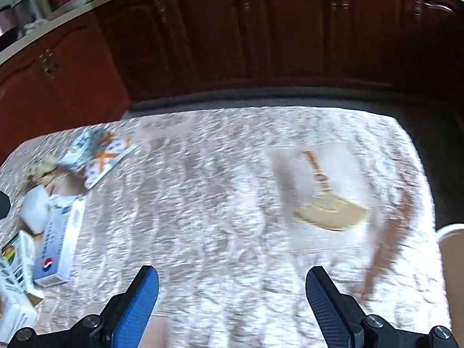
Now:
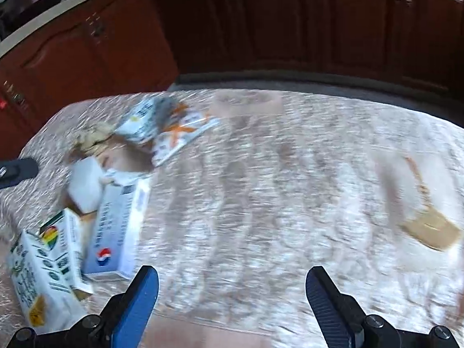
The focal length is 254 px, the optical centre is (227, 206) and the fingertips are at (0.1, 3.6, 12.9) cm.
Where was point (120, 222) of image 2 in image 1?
[59, 236]
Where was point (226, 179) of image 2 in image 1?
[141, 193]
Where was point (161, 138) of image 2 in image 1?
[91, 164]
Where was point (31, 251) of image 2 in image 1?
out of view
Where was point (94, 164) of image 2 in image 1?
[41, 192]
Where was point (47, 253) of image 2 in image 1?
[6, 265]
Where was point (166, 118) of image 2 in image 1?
[97, 147]
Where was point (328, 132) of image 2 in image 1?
[231, 140]
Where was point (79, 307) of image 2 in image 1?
[29, 305]
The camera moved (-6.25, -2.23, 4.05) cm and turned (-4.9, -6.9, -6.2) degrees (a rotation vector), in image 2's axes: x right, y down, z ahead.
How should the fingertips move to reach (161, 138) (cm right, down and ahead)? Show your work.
Same point in image 1: (91, 164)
Lens distortion: too large to triangulate
Depth ≈ 27.4 cm
Right of the camera ≈ -7.5 cm
Down from the camera ≈ -7.8 cm
From the fingertips = (right, down, depth) − fingertips = (-7.5, -7.8, 27.4) − (0.1, 3.6, 12.9) = (-7.6, -11.4, 14.5) cm
Is that point where the fingertips would close? no
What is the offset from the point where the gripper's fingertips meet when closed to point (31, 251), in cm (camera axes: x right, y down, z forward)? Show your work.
Same point in image 1: out of view, so can't triangulate
Depth ≈ 18.1 cm
Right of the camera ≈ -18.2 cm
Down from the camera ≈ 4.2 cm
From the fingertips = (right, down, depth) − fingertips = (-18.2, 4.2, 18.1) − (0.1, 3.6, 12.9) = (-18.3, 0.6, 5.2) cm
Is that point where the fingertips would close? no
